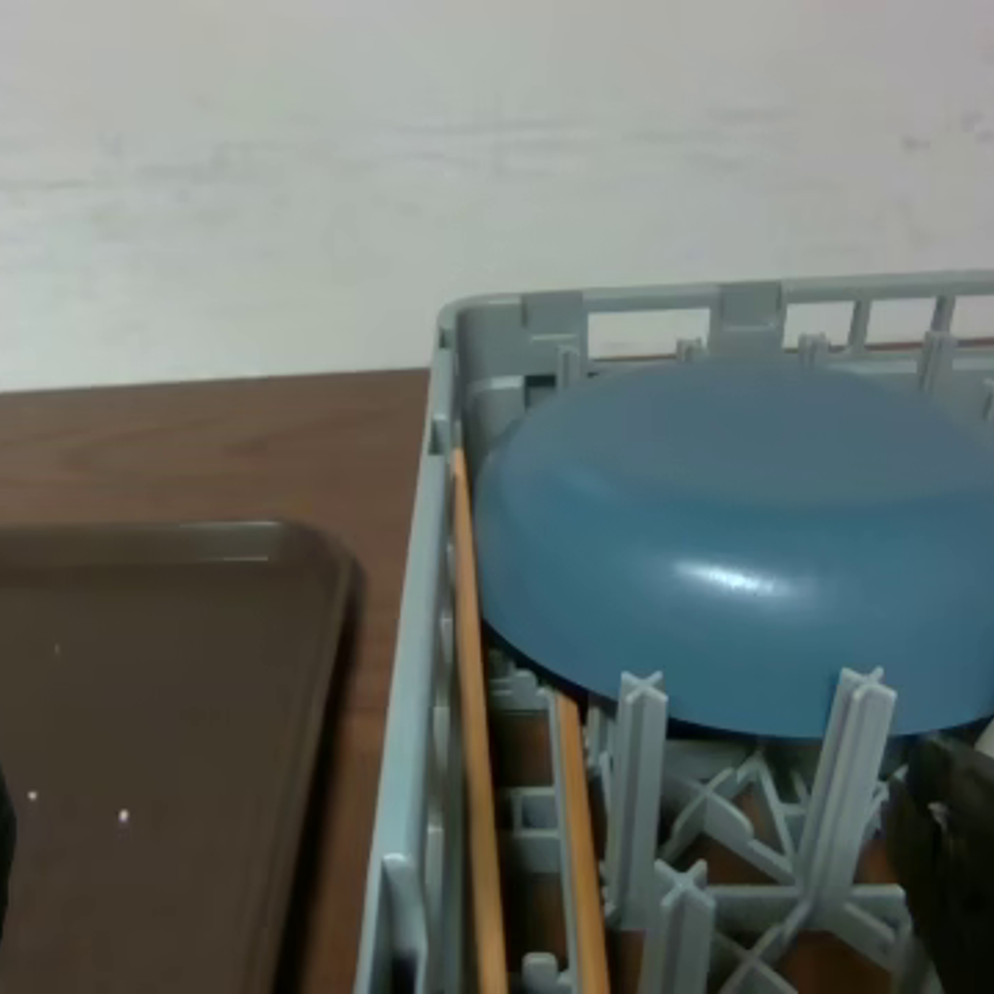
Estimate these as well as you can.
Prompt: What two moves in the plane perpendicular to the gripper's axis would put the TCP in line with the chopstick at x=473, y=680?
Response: Right by 1.0 cm and down by 8.6 cm.

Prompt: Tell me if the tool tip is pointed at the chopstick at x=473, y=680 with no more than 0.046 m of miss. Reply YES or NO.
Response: NO

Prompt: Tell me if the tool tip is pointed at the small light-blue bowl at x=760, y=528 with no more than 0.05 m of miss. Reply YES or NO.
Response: NO

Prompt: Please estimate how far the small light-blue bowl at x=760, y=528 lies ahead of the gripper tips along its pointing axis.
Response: Roughly 14.5 cm.

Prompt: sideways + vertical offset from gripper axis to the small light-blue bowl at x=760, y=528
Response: Right by 8.6 cm and down by 3.8 cm.

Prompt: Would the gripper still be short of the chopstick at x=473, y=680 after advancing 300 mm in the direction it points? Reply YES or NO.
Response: NO

